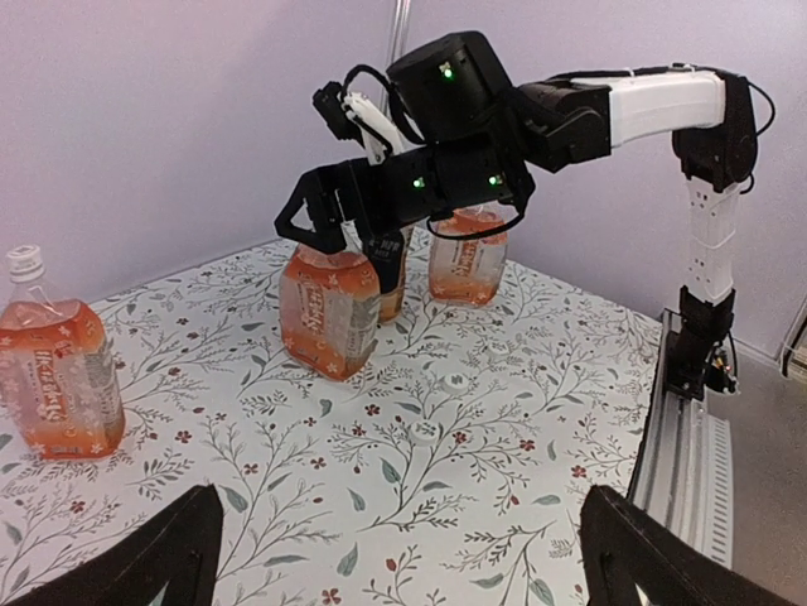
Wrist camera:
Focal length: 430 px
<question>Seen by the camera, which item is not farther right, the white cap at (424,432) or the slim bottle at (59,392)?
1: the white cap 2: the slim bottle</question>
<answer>2</answer>
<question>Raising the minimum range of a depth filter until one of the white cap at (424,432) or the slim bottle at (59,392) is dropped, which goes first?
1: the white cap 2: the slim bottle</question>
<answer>2</answer>
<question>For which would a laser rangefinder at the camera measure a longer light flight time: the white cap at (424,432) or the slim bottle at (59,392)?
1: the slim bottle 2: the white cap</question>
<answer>2</answer>
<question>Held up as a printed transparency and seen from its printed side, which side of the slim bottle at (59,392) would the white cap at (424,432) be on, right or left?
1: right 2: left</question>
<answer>1</answer>
